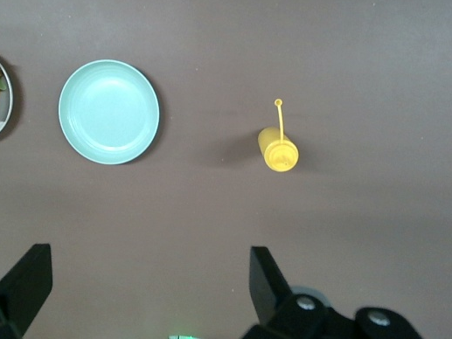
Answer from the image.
How far ahead along the tool axis is the yellow squeeze bottle at 280,153 from the TCP? Tell me briefly.
12.2 inches more.

hmm, the yellow squeeze bottle at 280,153... left of my hand or right? Tell me briefly.
That's right.

